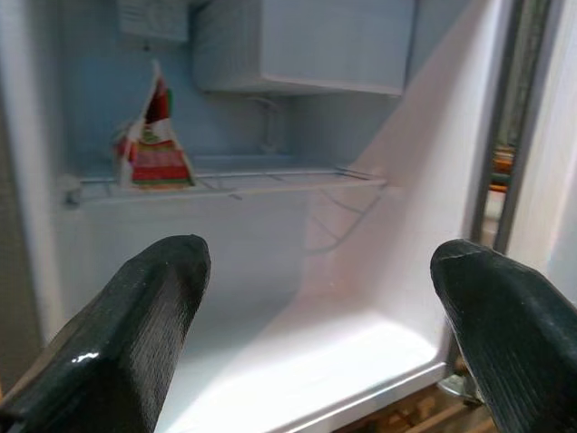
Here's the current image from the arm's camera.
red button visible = false
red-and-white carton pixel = 151,142
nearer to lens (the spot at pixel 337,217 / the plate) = not in view
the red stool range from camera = not in this picture
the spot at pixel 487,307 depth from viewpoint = 3.0in
